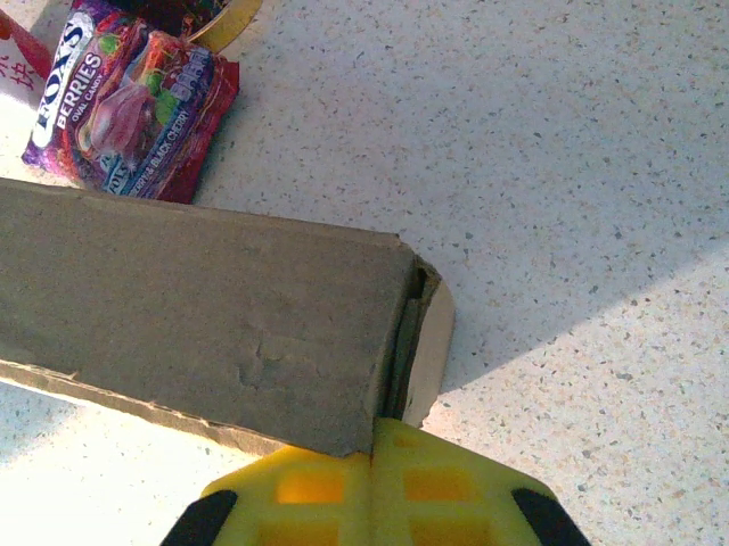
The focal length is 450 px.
How far away does the surface at (516, 98) sit from the point where this was shot? Tell me briefly. 10.2 in, roughly.
Quick one: depth of the surface at (687, 138)? Tell me briefly. About 9.2 in from the camera.
Can you tell if the surface at (662, 155) is closer to the camera than the surface at (144, 395)? nope
ok so the surface at (508, 85) and the surface at (50, 354), which one is further away from the camera in this shot
Answer in a sentence. That's the surface at (508, 85).
Measure the surface at (687, 138) to the surface at (144, 395), straight line. Tell me briefly. About 10.9 in apart.
